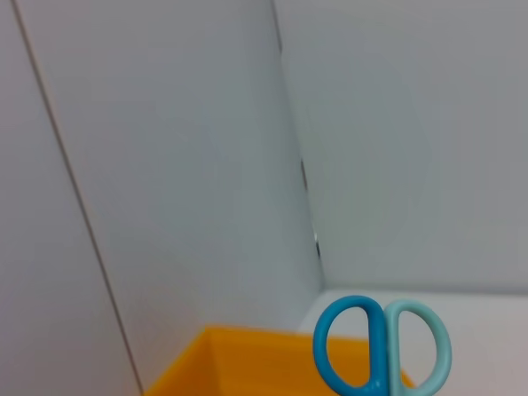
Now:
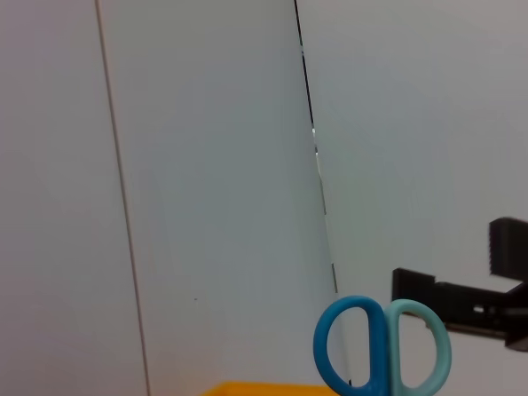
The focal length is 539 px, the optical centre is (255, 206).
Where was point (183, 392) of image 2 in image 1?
[168, 353]
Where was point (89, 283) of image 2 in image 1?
[53, 293]
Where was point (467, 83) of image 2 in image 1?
out of view
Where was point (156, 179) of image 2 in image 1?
[106, 146]
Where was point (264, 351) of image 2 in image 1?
[242, 278]
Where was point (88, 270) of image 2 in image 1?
[49, 279]
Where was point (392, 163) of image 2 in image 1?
[364, 55]
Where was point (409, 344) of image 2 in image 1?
[379, 236]
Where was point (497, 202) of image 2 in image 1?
[475, 98]
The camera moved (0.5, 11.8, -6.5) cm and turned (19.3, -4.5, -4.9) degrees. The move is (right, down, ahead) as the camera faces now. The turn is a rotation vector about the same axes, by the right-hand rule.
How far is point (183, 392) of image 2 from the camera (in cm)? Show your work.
Same point in image 1: (168, 353)
Lens distortion: small
Without the rotation = (168, 353) rotated by (-19.3, 4.5, 4.9) degrees = (178, 566)
Disparity in y = 566 - 392 = 174 px
Pixels from centre = 566 - 206 = 360 px
Depth = (focal length * move down - pixels from centre * move ahead) / disparity = (539 * 11.8 - 360 * (-6.5)) / 174 = (6360.2 - (-2340)) / 174 = 8700.2 / 174 = 50.0 cm
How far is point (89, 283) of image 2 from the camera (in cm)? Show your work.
Same point in image 1: (53, 293)
Lens distortion: small
Without the rotation = (53, 293) rotated by (-19.3, 4.5, 4.9) degrees = (65, 474)
Disparity in y = 474 - 283 = 191 px
Pixels from centre = 474 - 206 = 268 px
Depth = (focal length * move down - pixels from centre * move ahead) / disparity = (539 * 11.8 - 268 * (-6.5)) / 191 = (6360.2 - (-1742)) / 191 = 8102.2 / 191 = 42.4 cm
